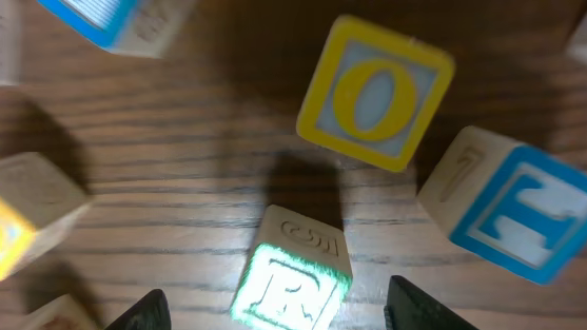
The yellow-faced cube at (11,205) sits 0.087 meters from the gripper's fingertips.
